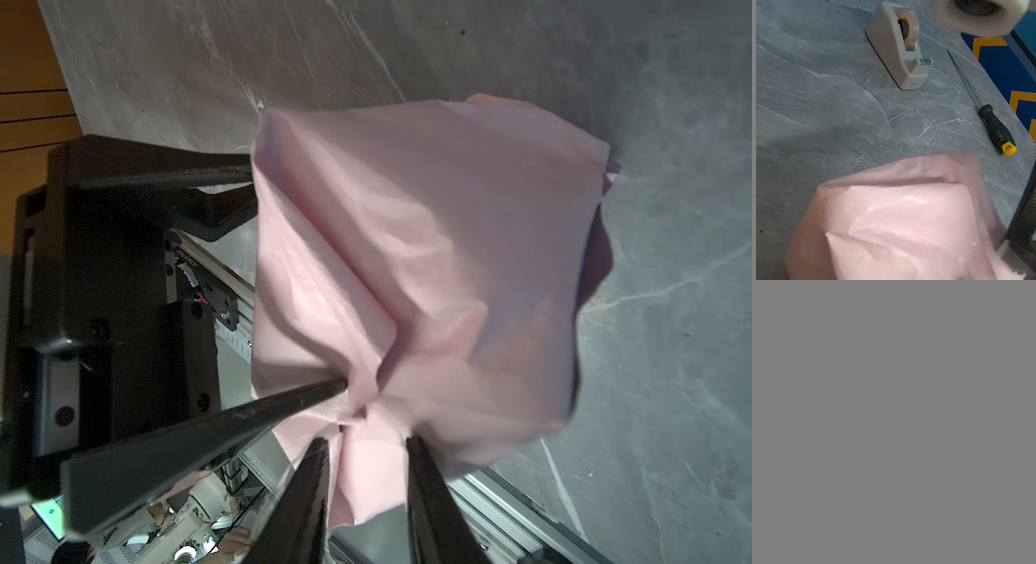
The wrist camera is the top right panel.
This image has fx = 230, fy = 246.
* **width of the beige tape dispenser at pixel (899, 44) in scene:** 6 cm
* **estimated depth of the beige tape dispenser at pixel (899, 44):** 33 cm
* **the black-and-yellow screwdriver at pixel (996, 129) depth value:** 41 cm
